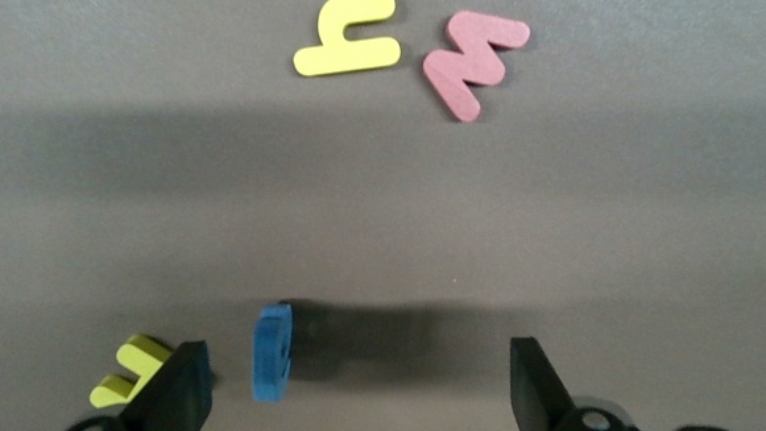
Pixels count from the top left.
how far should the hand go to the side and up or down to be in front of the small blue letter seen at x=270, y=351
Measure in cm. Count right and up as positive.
[-2.9, -0.2]
